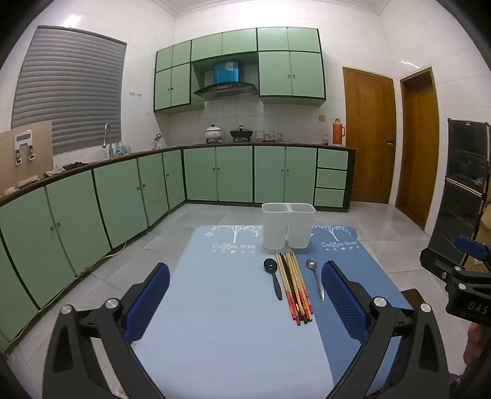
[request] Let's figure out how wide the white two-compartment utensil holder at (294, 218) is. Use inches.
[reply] 5.6 in
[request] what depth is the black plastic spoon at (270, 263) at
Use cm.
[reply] 46.6 cm
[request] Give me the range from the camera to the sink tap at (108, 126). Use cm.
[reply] 141.0 cm
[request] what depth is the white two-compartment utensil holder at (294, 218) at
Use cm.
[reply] 50.7 cm
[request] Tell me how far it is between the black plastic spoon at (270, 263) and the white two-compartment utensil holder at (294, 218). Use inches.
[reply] 5.6 in
